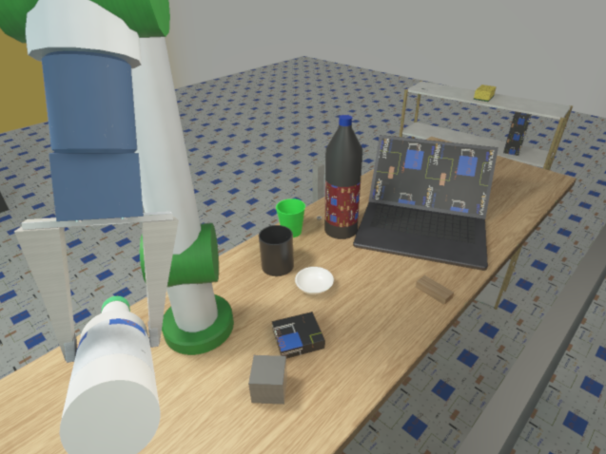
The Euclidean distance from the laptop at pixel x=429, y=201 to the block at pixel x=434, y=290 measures 34 cm.
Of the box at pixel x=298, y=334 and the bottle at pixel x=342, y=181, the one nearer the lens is the box.
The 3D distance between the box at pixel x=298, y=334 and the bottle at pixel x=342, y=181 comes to 38 cm.
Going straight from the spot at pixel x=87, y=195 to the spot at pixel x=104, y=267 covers 235 cm.
